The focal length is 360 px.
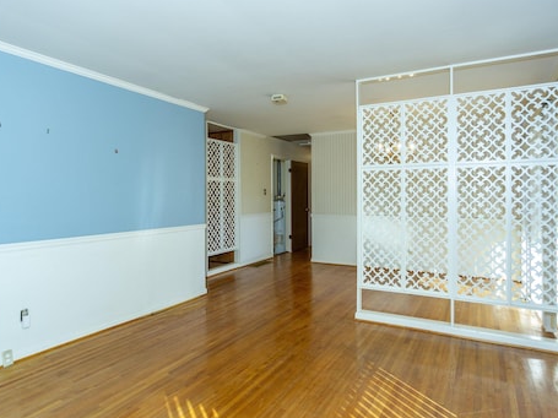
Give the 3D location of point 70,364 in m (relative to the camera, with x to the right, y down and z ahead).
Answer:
(-1.64, 1.22, 2.85)

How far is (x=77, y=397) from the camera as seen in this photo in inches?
94.4

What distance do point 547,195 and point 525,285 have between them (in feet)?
2.86

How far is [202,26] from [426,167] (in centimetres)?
238

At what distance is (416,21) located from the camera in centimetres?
244

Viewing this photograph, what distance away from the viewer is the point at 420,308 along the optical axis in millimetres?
4169

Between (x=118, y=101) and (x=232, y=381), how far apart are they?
289 cm

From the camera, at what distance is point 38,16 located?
230 centimetres

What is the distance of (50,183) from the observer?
10.1 ft

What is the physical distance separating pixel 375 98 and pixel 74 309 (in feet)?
13.3

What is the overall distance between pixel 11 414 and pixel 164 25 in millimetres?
2663

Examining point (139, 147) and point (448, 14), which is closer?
point (448, 14)

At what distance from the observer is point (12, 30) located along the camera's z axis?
2.48m

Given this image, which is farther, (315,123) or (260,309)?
(315,123)

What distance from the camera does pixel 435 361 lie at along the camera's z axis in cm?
290

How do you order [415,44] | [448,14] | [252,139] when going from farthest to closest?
[252,139], [415,44], [448,14]

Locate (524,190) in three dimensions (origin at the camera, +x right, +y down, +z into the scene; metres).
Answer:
(2.13, -0.16, 3.15)

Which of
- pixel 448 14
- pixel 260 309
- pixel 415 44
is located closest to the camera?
pixel 448 14

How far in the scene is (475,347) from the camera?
10.4 ft

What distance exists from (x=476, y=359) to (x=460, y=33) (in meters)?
2.52

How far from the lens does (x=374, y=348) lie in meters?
3.13

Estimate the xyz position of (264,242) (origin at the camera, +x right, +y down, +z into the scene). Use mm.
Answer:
(-298, 652, 7187)

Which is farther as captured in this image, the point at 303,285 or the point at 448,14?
the point at 303,285
